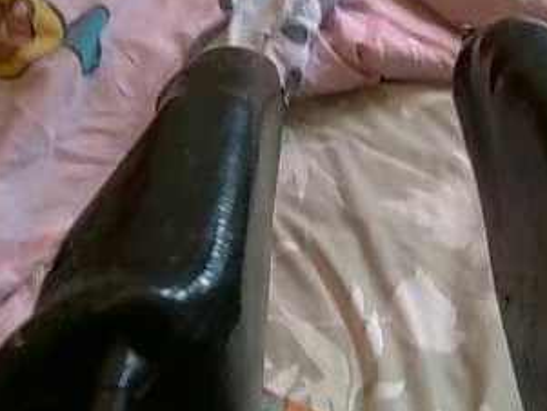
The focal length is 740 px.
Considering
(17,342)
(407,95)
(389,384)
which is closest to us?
(17,342)

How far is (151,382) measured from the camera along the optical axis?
0.241ft

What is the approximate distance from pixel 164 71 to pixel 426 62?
0.607 feet

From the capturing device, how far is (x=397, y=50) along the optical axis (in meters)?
0.510

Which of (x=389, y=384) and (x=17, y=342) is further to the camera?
(x=389, y=384)

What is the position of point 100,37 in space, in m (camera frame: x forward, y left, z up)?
(0.470, 0.108, 0.106)

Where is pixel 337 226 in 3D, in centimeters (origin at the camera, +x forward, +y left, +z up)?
(45.8, -4.0, -1.3)

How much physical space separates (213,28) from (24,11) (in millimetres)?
116

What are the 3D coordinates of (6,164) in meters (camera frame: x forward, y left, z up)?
(0.429, 0.149, 0.023)

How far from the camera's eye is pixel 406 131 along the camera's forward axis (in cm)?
50.3

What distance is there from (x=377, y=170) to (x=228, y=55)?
0.401m

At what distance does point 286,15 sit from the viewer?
483mm

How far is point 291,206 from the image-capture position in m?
0.468

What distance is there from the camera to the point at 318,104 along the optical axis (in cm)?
51.8

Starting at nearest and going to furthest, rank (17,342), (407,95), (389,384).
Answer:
(17,342) < (389,384) < (407,95)

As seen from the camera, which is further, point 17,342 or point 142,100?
point 142,100

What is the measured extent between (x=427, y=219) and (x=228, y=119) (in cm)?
39.6

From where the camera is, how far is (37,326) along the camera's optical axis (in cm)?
7.2

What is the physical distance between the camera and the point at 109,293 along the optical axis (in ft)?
0.236

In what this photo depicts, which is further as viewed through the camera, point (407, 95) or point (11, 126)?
point (407, 95)

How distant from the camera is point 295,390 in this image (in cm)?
39.6

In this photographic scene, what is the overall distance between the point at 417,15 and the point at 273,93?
1.579ft

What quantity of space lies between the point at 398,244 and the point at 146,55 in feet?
0.654
